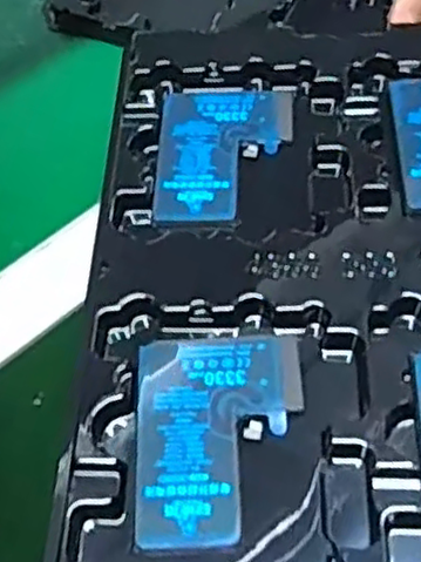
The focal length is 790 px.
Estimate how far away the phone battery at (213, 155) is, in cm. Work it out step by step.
Edge pixels: (158, 138), (292, 137)
Actual size ≈ 6.0 cm
Size in the image = √((292 − 158)² + (138 − 137)²) = 134 px
Depth = focal length × actual size ÷ size in the image = 790 × 6.0 ÷ 134 = 35.4 cm
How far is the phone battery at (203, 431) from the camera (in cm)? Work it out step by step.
Edge pixels: (218, 337), (218, 548)
Actual size ≈ 7.4 cm
Size in the image = 548 − 337 = 211 px
Depth = focal length × actual size ÷ size in the image = 790 × 7.4 ÷ 211 = 27.7 cm
